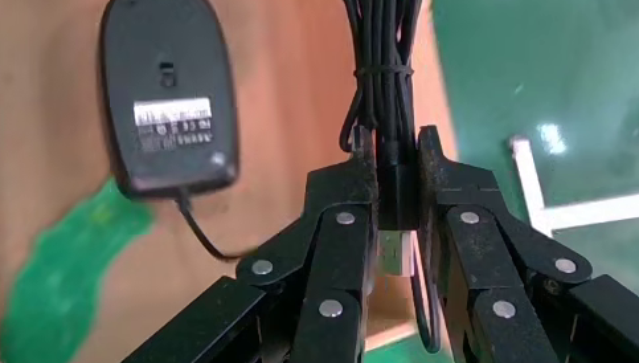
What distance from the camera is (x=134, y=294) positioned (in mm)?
268

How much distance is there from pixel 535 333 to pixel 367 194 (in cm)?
5.1

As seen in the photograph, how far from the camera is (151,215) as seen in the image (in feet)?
0.914

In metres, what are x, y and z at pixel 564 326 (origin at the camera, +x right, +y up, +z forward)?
(0.041, -0.024, 0.096)

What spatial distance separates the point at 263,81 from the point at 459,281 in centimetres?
24.8

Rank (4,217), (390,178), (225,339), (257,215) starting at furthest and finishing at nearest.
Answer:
(257,215), (4,217), (390,178), (225,339)

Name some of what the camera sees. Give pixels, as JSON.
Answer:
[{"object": "mouse", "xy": [167, 86]}]

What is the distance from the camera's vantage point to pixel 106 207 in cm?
26.8

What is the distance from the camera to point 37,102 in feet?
0.845

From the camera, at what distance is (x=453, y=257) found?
105 mm

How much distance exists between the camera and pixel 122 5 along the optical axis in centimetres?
27.2

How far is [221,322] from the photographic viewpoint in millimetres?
90

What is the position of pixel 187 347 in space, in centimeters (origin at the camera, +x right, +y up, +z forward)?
(-1.9, -2.3, 8.5)

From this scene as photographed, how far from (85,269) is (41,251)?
19mm

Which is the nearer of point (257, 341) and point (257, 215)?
point (257, 341)

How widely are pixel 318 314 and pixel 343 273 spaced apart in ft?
0.036

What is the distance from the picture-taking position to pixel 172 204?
0.286 m
